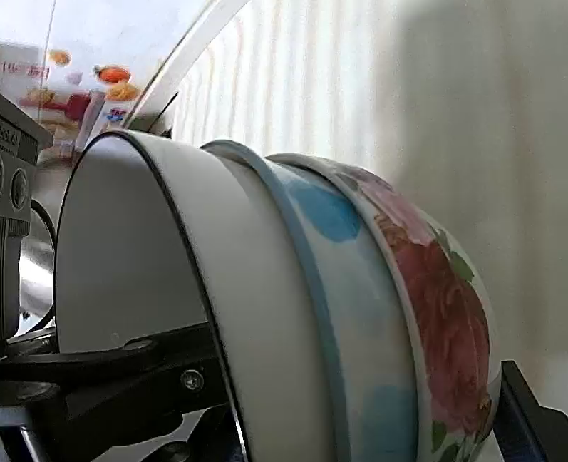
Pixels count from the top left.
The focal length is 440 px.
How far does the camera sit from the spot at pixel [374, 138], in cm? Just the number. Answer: 25.8
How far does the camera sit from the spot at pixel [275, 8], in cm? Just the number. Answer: 39.7
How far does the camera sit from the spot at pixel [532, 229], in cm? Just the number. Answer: 16.6
